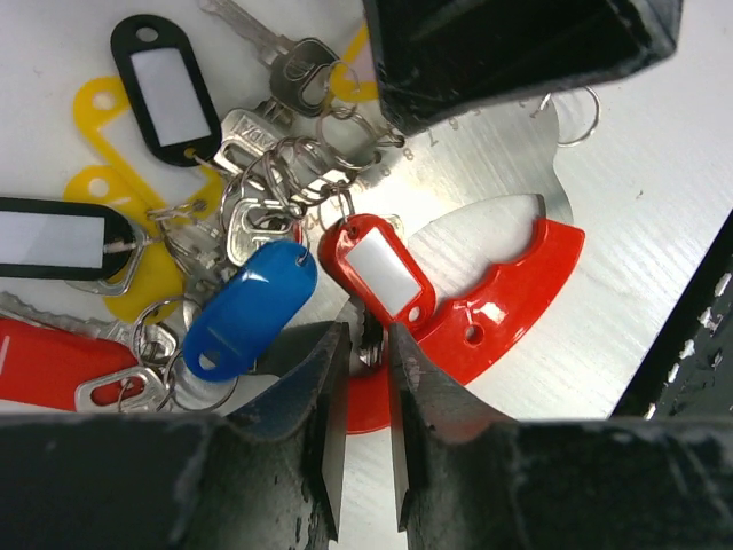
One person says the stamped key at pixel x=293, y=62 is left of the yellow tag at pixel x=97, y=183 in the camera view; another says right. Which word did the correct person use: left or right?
right

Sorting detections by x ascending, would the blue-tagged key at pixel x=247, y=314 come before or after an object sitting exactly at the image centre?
before

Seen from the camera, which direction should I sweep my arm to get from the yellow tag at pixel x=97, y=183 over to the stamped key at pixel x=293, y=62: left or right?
right

